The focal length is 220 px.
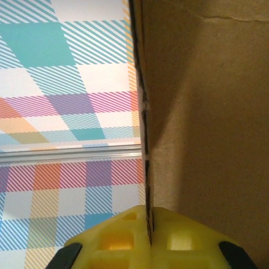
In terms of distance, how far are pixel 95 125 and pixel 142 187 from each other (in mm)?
275

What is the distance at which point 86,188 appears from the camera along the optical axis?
0.743 metres

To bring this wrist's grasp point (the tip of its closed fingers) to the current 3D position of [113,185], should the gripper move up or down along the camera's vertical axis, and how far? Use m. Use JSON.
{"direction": "down", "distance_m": 0.137}

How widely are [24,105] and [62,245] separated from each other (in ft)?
1.452

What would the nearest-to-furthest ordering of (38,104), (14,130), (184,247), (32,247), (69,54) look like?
(184,247) → (69,54) → (38,104) → (14,130) → (32,247)

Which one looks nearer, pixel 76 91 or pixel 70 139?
pixel 76 91

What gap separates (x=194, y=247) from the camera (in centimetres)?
6.5

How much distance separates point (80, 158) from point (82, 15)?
55.6 cm

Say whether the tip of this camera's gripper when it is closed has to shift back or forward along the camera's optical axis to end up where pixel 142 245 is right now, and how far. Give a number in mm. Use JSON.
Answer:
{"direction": "back", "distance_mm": 29}

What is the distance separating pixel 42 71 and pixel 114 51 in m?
0.137

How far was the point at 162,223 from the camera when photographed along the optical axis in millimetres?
75

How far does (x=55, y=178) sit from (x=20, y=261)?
258 millimetres

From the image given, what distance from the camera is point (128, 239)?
0.235 feet

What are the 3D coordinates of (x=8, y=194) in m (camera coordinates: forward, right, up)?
(0.742, -0.416, -0.199)

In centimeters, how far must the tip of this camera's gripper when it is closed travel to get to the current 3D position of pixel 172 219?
1.8

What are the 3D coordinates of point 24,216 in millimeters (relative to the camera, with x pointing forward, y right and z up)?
(715, -348, -262)

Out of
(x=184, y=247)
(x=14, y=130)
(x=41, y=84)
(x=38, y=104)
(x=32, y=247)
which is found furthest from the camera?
(x=32, y=247)

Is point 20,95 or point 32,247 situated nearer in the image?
point 20,95

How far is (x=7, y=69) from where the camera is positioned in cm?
38.5

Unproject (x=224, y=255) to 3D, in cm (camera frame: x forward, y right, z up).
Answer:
(5.6, 2.4, -3.2)

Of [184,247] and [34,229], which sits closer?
[184,247]

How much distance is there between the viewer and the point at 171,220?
0.076 metres

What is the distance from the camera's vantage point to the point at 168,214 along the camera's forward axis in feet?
0.267

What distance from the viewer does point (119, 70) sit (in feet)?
1.308

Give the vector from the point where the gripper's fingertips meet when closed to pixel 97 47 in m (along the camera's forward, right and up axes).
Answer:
(0.254, -0.064, 0.171)

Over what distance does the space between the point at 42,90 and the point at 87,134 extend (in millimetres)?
239

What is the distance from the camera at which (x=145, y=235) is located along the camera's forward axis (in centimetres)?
6.8
